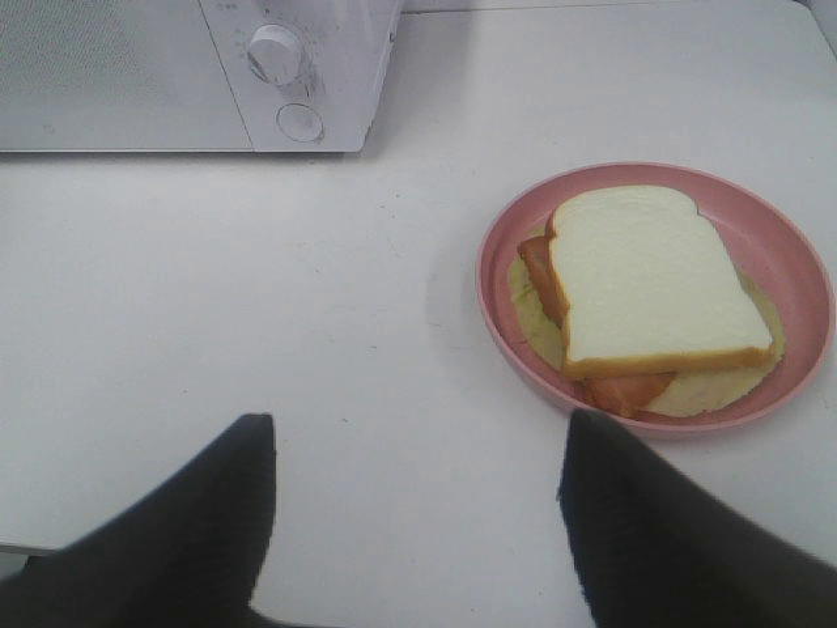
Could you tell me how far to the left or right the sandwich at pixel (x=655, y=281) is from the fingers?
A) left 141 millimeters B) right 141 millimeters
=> B
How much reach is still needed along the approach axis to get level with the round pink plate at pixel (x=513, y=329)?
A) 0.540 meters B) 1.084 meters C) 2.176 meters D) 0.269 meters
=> D
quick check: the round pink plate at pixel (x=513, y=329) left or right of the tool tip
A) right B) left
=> A
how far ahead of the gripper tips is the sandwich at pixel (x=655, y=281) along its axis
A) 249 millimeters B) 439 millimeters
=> A
